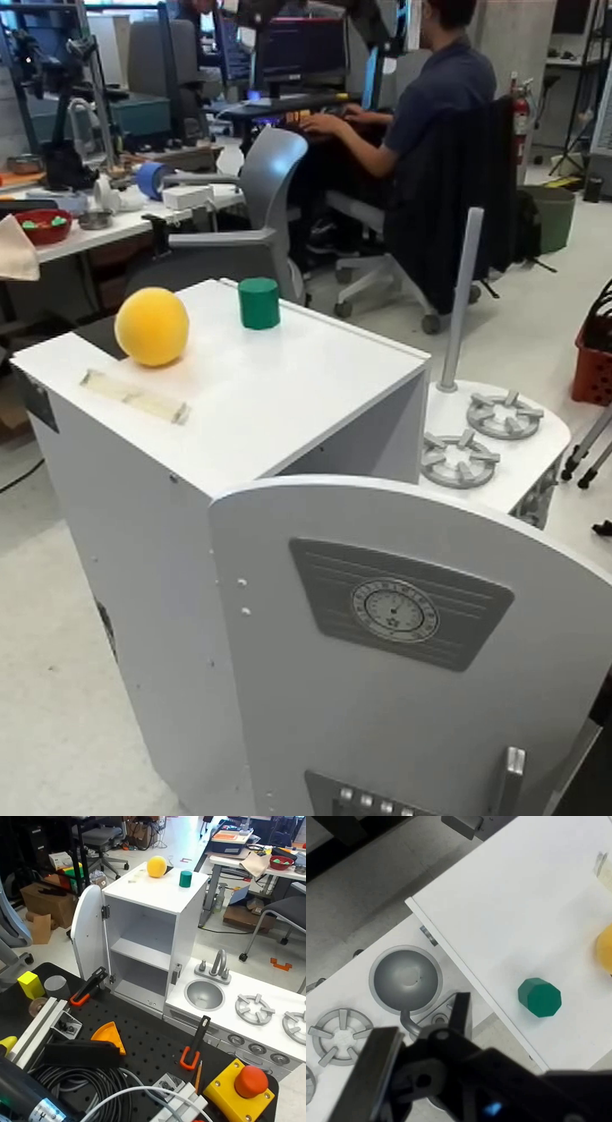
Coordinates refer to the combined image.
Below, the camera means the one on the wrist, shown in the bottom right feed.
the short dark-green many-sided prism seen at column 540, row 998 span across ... 0.051 m
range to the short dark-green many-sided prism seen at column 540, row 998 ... 0.333 m
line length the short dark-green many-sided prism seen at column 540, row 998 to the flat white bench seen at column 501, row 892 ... 0.126 m
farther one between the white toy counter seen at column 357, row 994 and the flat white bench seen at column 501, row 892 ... The white toy counter
